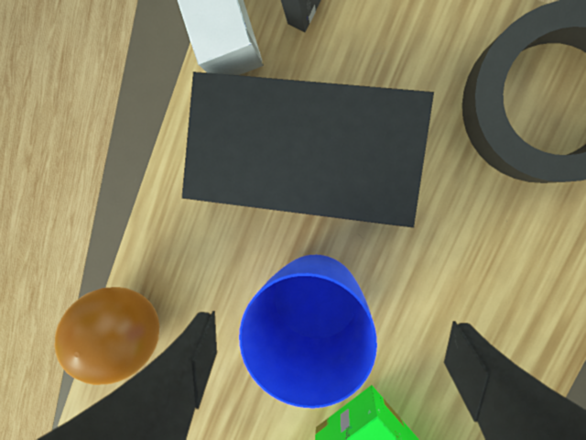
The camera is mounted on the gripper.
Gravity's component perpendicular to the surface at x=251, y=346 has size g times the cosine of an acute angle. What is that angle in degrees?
89 deg.
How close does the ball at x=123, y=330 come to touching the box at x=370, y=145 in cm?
8.0 centimetres.
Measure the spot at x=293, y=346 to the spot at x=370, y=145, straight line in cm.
14.6 centimetres.
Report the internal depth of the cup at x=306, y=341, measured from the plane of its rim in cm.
8.0 centimetres.
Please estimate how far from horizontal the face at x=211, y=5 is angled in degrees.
0 deg.
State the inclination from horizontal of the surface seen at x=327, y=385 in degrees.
89 deg.
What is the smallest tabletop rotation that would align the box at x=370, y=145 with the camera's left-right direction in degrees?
7 deg.
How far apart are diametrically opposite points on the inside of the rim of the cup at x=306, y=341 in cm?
7.0 centimetres.
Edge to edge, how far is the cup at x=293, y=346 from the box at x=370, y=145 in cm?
2.8 centimetres.
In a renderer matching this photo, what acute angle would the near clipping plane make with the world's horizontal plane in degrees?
8 deg.
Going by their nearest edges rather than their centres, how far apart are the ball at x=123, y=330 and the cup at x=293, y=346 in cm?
7.9 centimetres.
